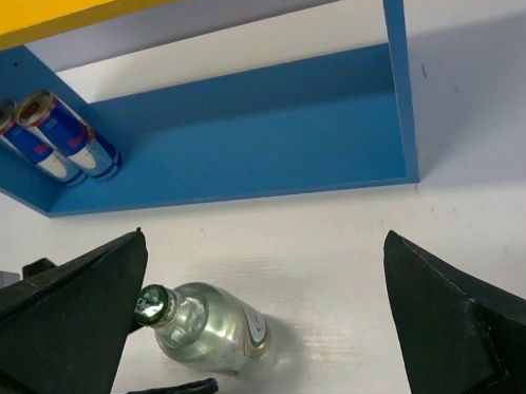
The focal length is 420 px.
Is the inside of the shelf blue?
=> Yes, the inside of the shelf is blue.
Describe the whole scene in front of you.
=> A blue shelf with a yellow edge above it stands on a pale surface, and two blue and silver cans sit at its left end. In front of the shelf is a clear bottle with a green cap. My dark gripper fingers reach in from the left and right sides of the view.
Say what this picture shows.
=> It shows a clear bottle with a green cap near my dark gripper fingers, with a blue shelf holding two cans behind it.
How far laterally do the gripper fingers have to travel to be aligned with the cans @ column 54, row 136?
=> 261 mm to the left
